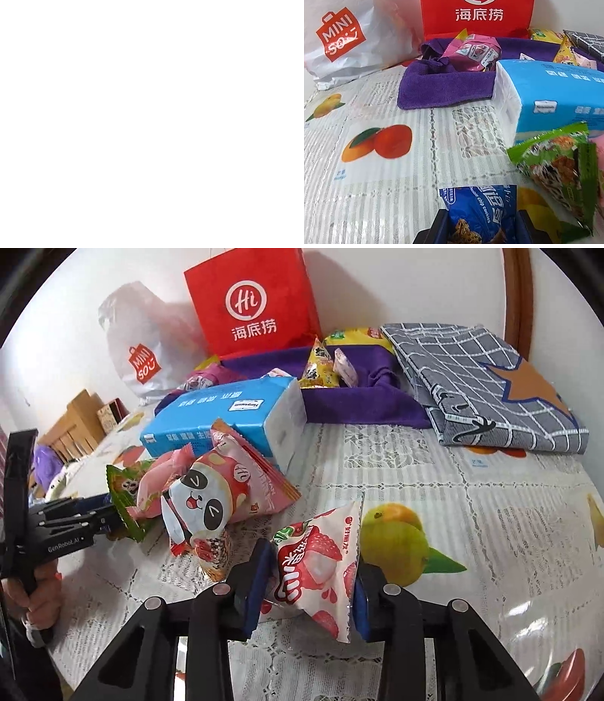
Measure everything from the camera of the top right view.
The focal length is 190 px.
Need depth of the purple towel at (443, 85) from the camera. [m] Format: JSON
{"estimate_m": 0.212}

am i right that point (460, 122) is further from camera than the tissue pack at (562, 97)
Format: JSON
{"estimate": true}

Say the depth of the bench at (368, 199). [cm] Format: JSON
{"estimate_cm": 13.4}

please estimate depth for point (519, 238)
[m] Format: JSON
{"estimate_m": 0.080}

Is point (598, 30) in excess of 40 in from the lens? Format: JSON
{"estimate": false}

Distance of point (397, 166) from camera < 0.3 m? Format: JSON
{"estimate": true}

